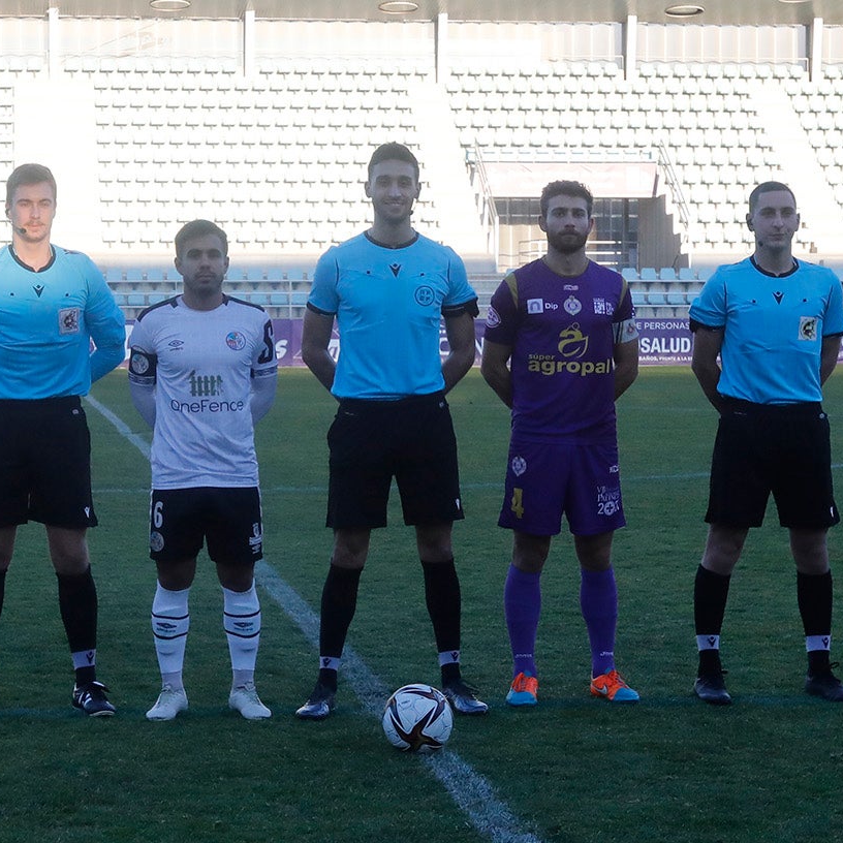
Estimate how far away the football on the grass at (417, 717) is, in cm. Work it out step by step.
Endpoints: (382, 717), (453, 717)
Physical span ≈ 22.5 cm
Apparent span = 453 − 382 = 71 px
Focal length ≈ 1580 px
Distance from the camera = focal length × physical span / apparent span = 1580 × 22.5 / 71 = 500.7 cm
